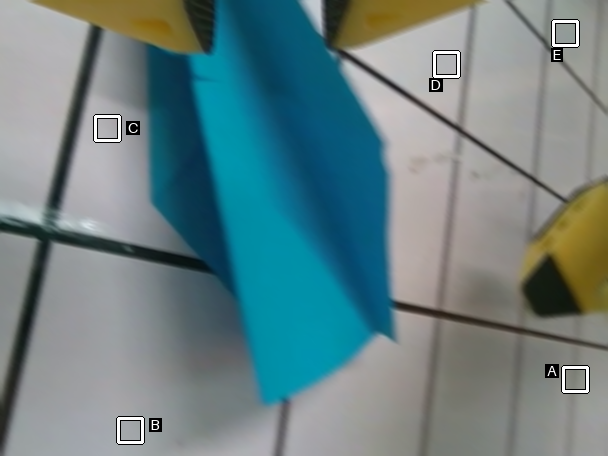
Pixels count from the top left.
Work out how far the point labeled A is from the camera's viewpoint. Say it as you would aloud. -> forty-one centimetres
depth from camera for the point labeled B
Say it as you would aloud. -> sixteen centimetres
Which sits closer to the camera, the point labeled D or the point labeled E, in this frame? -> the point labeled D
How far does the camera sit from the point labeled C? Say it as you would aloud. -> fifteen centimetres
